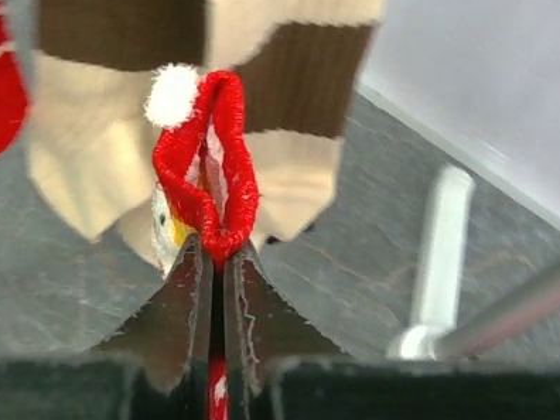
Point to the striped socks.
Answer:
(113, 4)

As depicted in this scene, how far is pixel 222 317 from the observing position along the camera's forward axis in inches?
3.96

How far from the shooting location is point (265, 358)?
0.250ft

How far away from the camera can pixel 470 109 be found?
0.61 m

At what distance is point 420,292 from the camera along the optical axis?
52.2cm

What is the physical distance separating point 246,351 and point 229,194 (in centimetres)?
6.5

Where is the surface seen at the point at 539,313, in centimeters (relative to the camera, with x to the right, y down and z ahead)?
(14.6, 5.8, 36.2)

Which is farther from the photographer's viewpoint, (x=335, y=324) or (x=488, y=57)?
(x=488, y=57)

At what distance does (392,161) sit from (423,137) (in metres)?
0.05

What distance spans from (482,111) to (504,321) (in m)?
0.28

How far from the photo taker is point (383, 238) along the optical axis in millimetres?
548

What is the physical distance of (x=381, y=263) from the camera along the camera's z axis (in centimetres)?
53.4

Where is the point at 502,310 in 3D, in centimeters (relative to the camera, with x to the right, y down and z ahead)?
(13.4, 6.0, 38.6)

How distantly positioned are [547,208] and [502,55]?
168 millimetres

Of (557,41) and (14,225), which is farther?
(557,41)

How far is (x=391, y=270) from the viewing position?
535 mm

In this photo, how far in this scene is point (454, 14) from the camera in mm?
545

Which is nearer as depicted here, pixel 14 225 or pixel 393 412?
pixel 393 412
